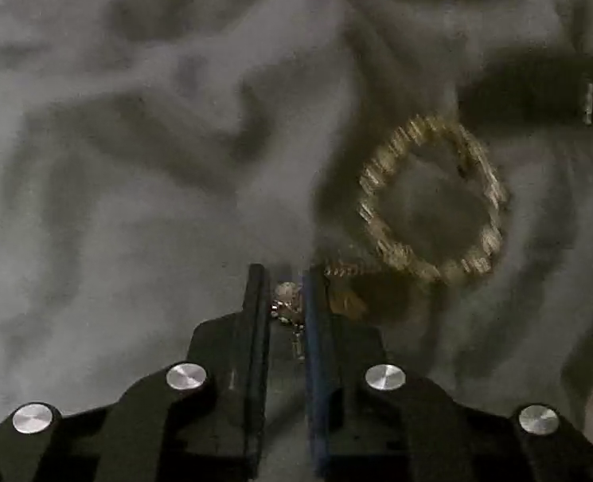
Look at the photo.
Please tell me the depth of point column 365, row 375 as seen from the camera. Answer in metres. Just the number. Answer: 0.084
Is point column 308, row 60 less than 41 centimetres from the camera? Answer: Yes.
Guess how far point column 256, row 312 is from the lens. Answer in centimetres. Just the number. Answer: 10.5
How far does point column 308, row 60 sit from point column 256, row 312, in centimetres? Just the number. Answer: 10.1
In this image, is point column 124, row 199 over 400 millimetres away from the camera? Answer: No.
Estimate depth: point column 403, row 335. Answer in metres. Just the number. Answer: 0.139
